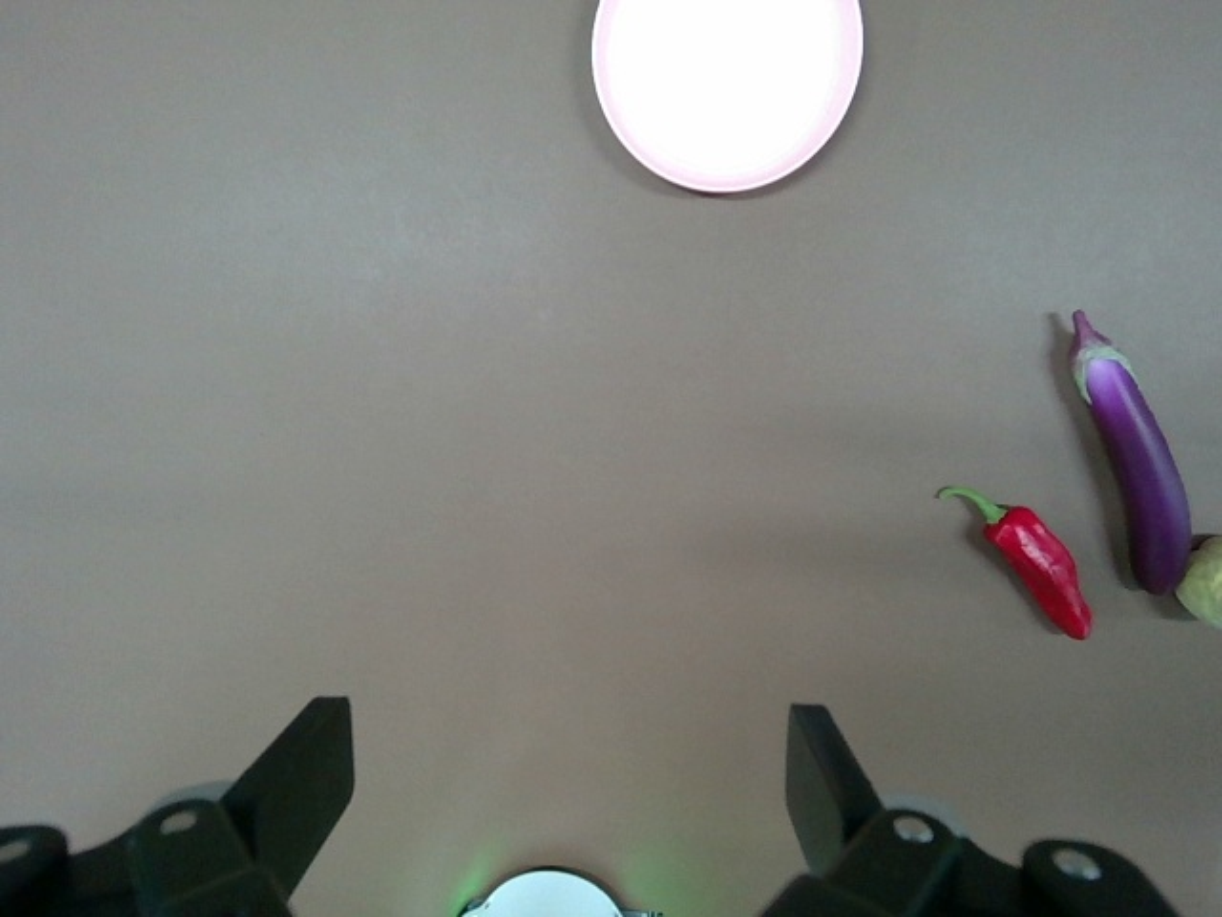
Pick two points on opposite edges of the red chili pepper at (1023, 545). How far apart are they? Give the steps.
Actual span ≈ 14.8 cm
Edge pixels: (973, 489), (1091, 620)
Span in the image = √((1091 − 973)² + (620 − 489)²) = 176 px
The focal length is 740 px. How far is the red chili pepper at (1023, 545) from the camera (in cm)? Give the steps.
Depth = focal length × actual span ÷ span in the image = 740 × 14.8 ÷ 176 = 62.2 cm
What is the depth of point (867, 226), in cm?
58.5
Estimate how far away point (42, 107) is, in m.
0.599
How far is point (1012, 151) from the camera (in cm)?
56.9
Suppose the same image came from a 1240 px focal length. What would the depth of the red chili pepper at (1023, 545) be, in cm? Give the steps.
Depth = focal length × actual span ÷ span in the image = 1240 × 14.8 ÷ 176 = 104.3 cm
